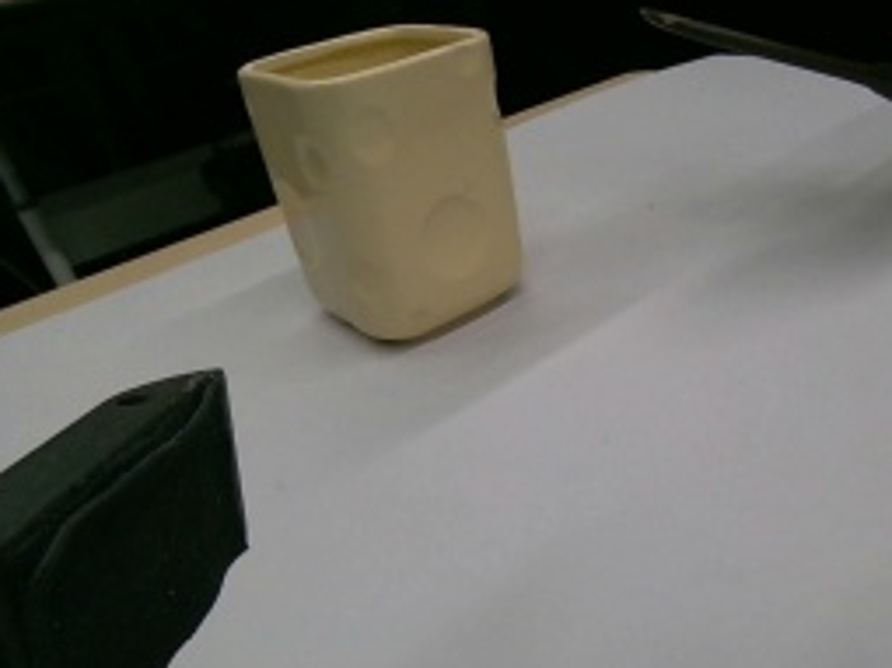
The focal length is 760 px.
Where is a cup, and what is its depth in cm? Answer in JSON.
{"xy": [372, 110], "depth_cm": 26.8}
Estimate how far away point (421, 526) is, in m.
0.236
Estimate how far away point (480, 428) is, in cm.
27.3
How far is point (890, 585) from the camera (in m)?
0.198
